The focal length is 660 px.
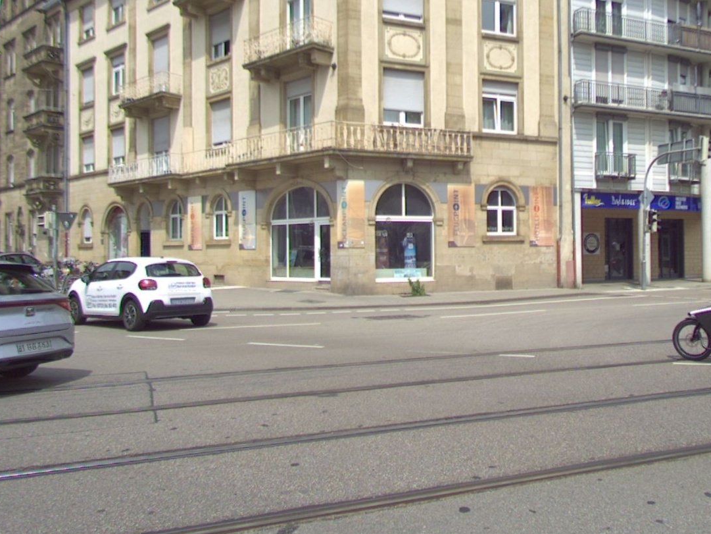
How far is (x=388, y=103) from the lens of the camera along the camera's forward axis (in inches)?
885

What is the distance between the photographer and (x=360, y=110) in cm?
2178

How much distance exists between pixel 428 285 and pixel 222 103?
1178 centimetres

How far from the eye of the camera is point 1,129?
46.1 meters

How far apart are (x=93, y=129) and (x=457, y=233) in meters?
22.6

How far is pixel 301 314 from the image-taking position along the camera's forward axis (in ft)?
59.0

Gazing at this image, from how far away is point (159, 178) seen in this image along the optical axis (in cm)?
2905

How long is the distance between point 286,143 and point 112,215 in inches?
652

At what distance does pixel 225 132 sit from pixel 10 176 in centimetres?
2533

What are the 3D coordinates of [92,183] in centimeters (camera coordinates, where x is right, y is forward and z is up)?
(-1375, 3610, 432)

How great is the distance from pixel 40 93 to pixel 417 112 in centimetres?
2808

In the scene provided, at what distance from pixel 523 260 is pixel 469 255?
229 cm

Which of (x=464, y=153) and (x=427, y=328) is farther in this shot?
(x=464, y=153)

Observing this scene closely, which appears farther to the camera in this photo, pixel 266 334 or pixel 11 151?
pixel 11 151

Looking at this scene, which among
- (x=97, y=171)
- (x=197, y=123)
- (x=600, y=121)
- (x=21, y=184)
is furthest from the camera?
(x=21, y=184)

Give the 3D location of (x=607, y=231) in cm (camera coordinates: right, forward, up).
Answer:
(1228, 3086, 165)

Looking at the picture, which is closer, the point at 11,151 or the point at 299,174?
the point at 299,174

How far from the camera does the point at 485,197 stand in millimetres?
23509

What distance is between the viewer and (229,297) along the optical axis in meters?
13.9

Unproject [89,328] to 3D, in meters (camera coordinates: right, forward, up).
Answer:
(-2.84, 7.45, -0.64)

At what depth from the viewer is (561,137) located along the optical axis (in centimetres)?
2450

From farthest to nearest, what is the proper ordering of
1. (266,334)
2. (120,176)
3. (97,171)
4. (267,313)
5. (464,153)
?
(97,171) > (120,176) > (464,153) > (267,313) > (266,334)

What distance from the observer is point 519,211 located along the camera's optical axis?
24002 mm
